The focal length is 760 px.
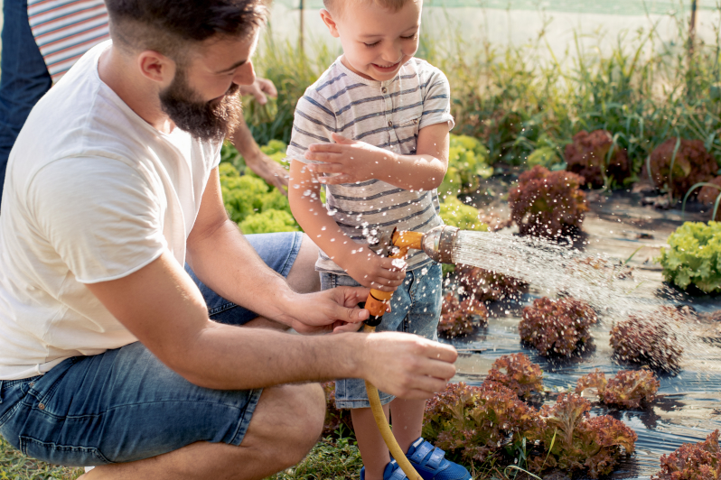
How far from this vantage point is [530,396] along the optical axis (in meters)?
2.91

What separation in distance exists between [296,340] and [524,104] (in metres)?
4.15

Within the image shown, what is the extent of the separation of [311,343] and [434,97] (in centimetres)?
88

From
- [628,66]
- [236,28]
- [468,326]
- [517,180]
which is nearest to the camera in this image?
[236,28]

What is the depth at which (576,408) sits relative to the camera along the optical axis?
98.6 inches

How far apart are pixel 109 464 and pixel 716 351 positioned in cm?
239

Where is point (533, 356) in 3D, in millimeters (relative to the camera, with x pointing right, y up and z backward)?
(722, -487, -3190)

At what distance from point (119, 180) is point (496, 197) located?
3.33m

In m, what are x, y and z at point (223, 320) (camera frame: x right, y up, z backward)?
(-0.44, -0.26, -2.44)

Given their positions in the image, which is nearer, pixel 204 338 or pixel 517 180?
pixel 204 338

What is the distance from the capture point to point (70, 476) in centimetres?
267

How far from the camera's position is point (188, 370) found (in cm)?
187

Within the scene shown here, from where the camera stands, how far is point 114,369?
202 cm

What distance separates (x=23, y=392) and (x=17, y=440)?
0.48 feet

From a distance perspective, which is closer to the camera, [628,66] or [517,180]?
[517,180]

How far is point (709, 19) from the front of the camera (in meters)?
5.66

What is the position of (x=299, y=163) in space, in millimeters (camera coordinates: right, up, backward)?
(-171, 215, -2140)

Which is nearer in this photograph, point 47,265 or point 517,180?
point 47,265

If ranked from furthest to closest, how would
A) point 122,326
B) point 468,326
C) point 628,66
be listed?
point 628,66 > point 468,326 > point 122,326

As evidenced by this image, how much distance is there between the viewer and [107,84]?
191cm

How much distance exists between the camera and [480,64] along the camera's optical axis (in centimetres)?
580

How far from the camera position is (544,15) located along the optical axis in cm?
594

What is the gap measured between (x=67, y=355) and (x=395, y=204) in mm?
1012
